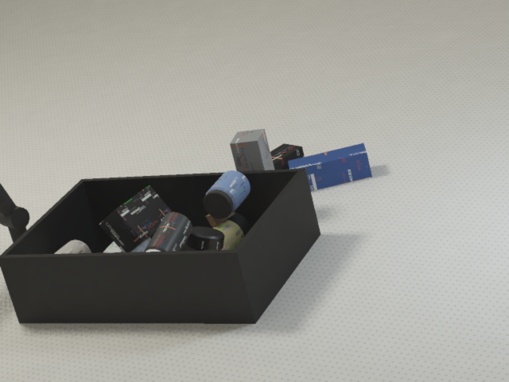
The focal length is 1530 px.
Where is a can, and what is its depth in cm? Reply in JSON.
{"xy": [205, 239], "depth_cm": 336.7}
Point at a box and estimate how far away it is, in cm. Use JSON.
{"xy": [335, 166], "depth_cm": 375.5}
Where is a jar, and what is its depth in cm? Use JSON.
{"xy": [171, 233], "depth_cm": 330.8}
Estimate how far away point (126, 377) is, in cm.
313.3
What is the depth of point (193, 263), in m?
3.207
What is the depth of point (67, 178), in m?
4.246
